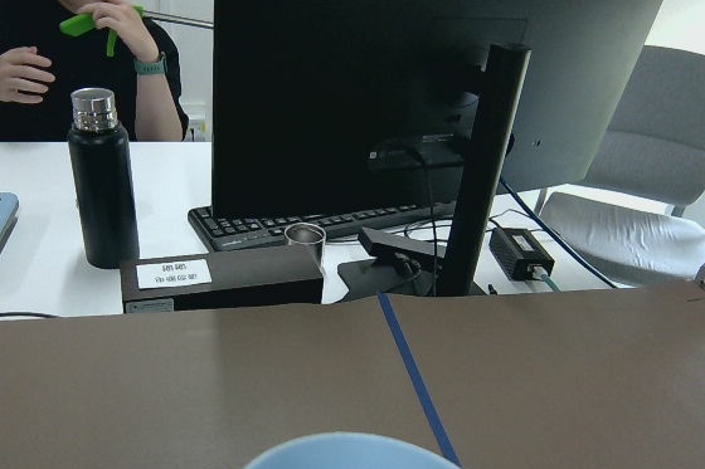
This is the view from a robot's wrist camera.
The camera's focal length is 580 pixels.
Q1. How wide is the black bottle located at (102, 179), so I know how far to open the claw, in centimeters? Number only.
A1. 6.8

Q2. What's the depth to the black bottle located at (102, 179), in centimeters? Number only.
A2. 70.4

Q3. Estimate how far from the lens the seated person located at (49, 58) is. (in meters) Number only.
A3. 1.178

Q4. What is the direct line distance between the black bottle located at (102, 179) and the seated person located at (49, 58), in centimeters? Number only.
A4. 63.3

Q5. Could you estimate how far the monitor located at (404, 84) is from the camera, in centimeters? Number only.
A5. 60.0

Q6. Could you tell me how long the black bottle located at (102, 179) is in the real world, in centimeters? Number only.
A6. 23.0

